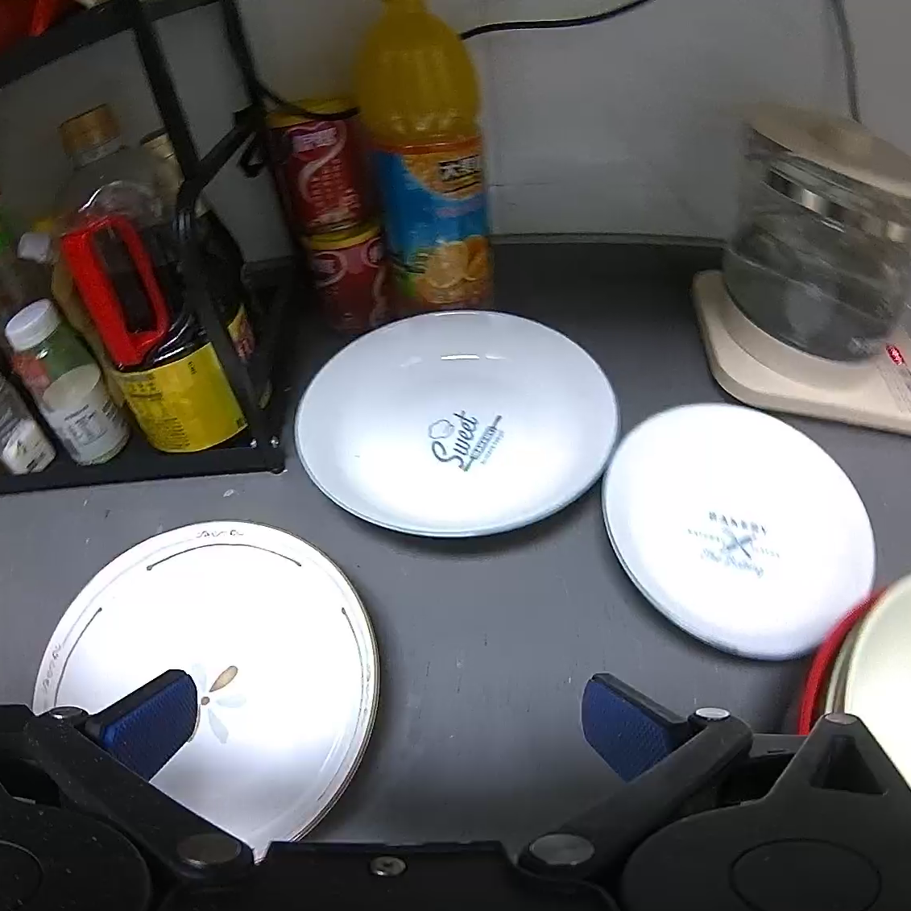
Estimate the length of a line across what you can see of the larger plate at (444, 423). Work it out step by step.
Actual size ≈ 19.8 cm
Edges: (296, 424), (617, 424)
Size in pixels = 617 - 296 = 321 px
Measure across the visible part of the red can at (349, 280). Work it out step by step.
Actual size ≈ 5.6 cm
Edges: (317, 289), (388, 271)
Size in pixels = √((388 - 317)² + (289 - 271)²) = 73 px
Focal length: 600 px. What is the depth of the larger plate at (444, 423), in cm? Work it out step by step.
Distance from the camera = focal length × actual size / size in pixels = 600 × 19.8 / 321 = 37.0 cm
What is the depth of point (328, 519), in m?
0.371
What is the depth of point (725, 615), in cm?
28.4
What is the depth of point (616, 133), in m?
0.368
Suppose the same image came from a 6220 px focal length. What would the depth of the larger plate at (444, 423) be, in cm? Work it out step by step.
Distance from the camera = focal length × actual size / size in pixels = 6220 × 19.8 / 321 = 383.7 cm
